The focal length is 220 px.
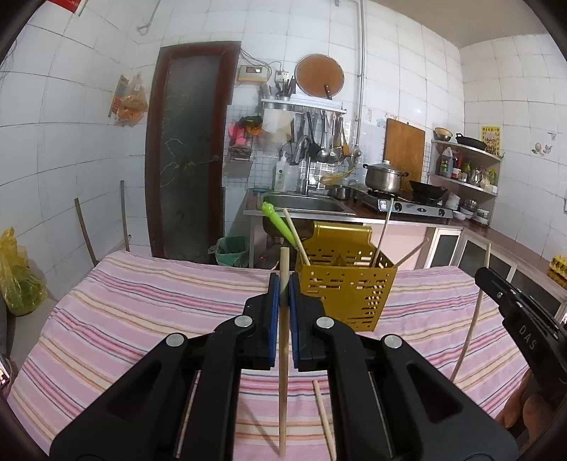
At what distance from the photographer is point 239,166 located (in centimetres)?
147.7

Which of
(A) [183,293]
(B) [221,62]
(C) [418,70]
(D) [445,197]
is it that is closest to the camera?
(A) [183,293]

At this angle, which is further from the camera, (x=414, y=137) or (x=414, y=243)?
(x=414, y=137)

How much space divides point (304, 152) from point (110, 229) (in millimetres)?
1541

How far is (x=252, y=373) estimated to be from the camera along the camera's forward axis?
0.242 meters

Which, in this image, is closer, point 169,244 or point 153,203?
point 153,203

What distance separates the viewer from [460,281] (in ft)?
1.546

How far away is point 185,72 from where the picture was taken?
121.5 centimetres

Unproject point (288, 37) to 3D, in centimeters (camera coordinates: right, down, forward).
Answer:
(4.0, -140.6, 118.7)

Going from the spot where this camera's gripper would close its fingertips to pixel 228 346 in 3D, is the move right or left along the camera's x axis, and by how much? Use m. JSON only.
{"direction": "left", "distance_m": 0.017}

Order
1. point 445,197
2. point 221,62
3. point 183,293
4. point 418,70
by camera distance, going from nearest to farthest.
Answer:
point 183,293 → point 221,62 → point 418,70 → point 445,197

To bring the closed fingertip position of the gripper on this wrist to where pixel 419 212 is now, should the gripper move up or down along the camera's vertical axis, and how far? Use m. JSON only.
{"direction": "up", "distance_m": 0.117}

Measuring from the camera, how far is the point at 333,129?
1.416 metres

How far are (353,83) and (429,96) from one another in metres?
0.828

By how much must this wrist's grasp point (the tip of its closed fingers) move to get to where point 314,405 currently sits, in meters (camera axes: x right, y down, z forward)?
(0.039, 0.185, 0.069)

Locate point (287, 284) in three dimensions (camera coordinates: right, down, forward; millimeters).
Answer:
(2, 31, 115)

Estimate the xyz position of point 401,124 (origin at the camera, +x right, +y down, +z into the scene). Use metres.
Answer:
(0.976, -0.840, 1.482)

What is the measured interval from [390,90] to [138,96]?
1949mm

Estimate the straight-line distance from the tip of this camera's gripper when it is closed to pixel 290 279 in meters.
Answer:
0.017

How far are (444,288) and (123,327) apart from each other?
70.5 centimetres

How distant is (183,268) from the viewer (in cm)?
45.5

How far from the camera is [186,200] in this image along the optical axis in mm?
1542

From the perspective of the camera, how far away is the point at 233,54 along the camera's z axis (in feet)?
3.936

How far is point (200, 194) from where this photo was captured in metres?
1.534

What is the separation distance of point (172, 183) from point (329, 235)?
149.3 cm

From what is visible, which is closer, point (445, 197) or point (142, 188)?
point (142, 188)

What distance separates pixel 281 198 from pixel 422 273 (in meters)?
0.947
